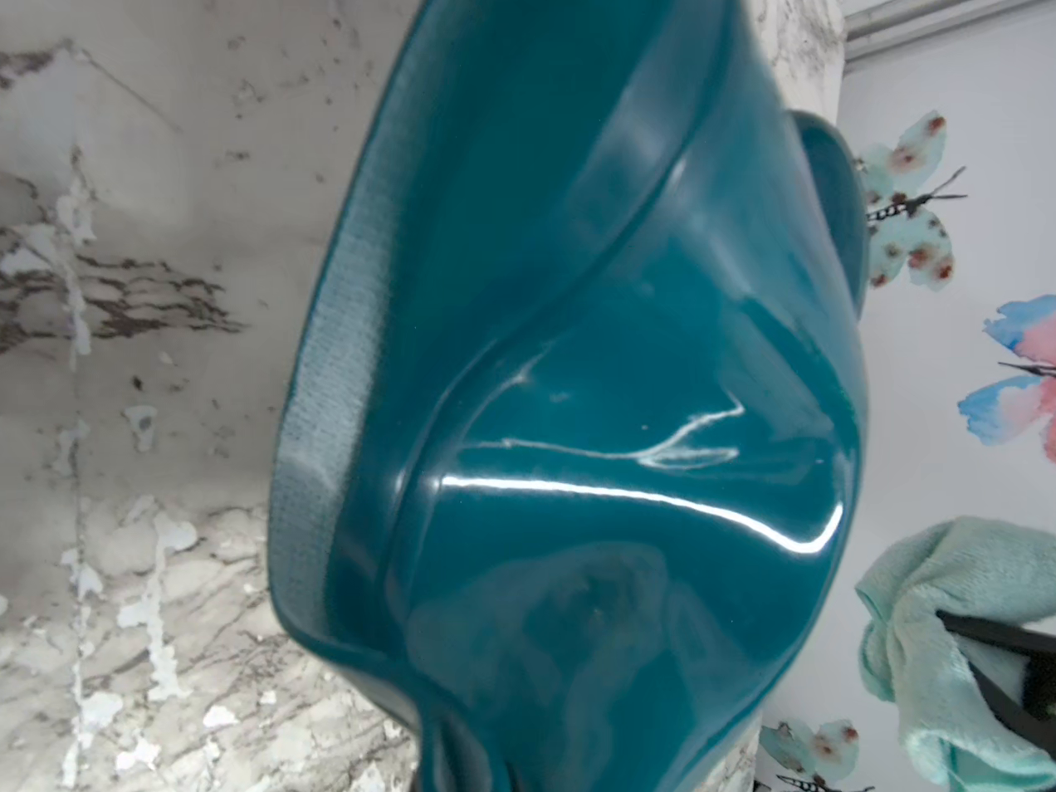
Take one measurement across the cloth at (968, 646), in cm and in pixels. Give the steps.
True span ≈ 12.7 cm
Edge pixels: (930, 781), (1004, 522)
Span in the image = √((1004 − 930)² + (781 − 522)²) = 269 px
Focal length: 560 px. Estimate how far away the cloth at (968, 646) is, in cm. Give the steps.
Depth = focal length × true span / span in the image = 560 × 12.7 / 269 = 26.4 cm
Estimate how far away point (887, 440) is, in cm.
56.3
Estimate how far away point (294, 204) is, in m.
0.15
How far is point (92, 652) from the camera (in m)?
0.13
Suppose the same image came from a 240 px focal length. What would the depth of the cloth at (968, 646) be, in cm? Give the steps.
Depth = focal length × true span / span in the image = 240 × 12.7 / 269 = 11.3 cm
